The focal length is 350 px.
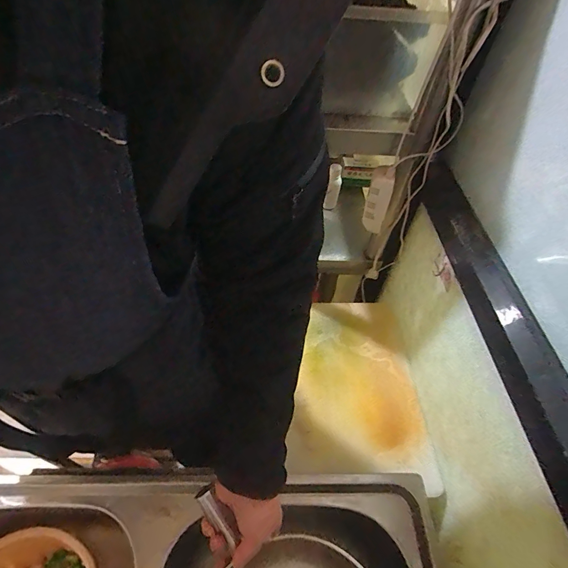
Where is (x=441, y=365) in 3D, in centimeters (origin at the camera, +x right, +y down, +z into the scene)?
(28.0, 14.5, 62.4)

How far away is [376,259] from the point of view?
0.767 meters

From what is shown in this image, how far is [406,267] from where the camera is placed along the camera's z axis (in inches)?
30.30

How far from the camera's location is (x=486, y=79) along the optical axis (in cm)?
50.5

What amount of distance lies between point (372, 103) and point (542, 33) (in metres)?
0.242

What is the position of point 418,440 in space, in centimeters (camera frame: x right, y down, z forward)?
(24.7, 28.8, 64.4)

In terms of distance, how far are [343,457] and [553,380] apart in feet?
1.213

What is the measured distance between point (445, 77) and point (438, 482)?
641 millimetres

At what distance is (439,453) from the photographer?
619 millimetres

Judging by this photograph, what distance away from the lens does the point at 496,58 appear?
0.478 metres

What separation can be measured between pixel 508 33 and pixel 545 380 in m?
0.434

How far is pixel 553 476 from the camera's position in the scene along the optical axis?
1.110 feet

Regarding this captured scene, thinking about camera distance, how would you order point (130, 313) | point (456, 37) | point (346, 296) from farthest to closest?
point (346, 296) > point (456, 37) > point (130, 313)

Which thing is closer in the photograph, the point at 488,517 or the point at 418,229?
the point at 488,517

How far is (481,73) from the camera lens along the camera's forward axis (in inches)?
20.19

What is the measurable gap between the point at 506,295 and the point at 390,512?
0.350 metres

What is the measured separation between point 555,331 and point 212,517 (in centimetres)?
46.3

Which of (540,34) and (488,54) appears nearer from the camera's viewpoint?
(540,34)

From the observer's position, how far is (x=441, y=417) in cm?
62.4

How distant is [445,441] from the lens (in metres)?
0.607

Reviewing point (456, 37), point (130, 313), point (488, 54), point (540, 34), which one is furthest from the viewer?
point (488, 54)

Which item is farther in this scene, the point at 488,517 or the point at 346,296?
the point at 346,296

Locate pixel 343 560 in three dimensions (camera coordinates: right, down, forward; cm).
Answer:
(7.5, 34.8, 43.9)
